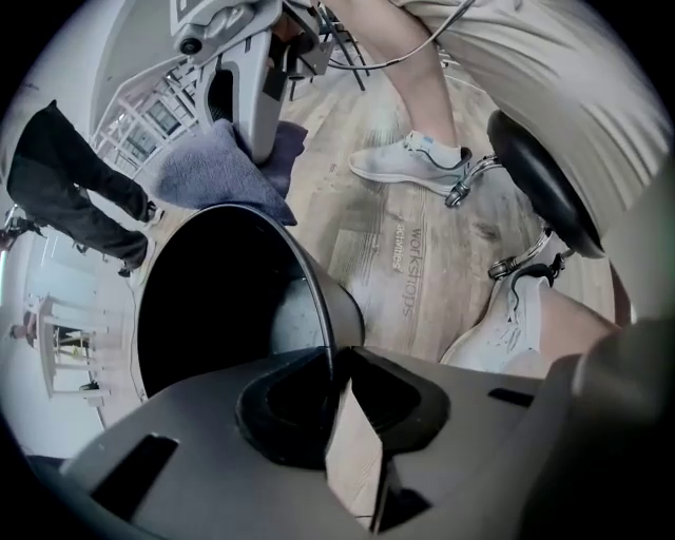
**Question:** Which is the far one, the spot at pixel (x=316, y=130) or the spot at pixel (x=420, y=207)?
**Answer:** the spot at pixel (x=316, y=130)

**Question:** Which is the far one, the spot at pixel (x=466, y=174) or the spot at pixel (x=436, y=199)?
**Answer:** the spot at pixel (x=436, y=199)

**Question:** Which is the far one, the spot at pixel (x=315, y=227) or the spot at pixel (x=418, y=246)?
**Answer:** the spot at pixel (x=315, y=227)

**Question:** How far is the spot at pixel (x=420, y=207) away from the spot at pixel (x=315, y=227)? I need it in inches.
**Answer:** around 10.2 inches

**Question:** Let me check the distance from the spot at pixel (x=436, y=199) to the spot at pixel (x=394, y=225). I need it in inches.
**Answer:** around 5.3 inches

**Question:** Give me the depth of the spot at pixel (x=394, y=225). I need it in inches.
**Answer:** around 13.6 inches

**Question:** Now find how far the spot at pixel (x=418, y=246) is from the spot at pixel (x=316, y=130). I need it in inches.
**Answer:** around 23.4 inches

